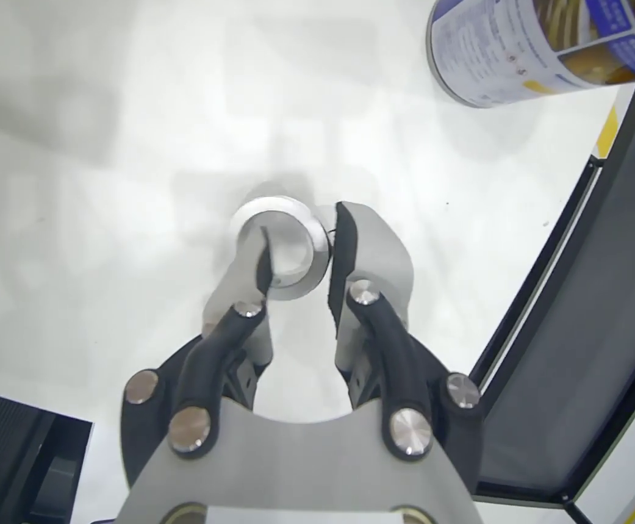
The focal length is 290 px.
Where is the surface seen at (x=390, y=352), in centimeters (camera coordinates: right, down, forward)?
(1.7, 2.3, 7.6)

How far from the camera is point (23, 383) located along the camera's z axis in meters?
0.160

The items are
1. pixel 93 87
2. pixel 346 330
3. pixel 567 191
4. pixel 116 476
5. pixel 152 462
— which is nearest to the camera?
pixel 152 462

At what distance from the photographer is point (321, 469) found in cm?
5.8

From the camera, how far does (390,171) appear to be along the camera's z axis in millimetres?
150

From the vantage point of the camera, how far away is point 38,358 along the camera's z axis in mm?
156

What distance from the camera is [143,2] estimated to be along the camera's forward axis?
0.106 m

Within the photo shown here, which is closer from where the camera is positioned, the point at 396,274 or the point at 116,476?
the point at 396,274

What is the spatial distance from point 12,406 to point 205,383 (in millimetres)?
641

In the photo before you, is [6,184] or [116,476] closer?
[6,184]

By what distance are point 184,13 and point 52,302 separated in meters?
0.158

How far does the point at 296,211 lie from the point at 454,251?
0.104 meters

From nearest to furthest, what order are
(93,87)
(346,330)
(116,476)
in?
(346,330) → (93,87) → (116,476)

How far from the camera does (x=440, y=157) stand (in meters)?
0.151

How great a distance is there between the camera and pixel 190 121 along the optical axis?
127 millimetres

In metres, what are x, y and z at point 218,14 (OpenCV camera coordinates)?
(-0.044, -0.109, 0.112)

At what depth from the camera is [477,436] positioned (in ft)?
0.222

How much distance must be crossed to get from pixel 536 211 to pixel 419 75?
11.1 cm

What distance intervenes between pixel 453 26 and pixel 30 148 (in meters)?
0.196

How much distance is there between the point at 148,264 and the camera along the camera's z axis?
0.485 ft

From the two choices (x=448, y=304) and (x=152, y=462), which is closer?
(x=152, y=462)

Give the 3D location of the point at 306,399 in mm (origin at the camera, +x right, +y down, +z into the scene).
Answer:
(-9, 88, 197)

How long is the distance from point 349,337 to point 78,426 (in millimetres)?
675
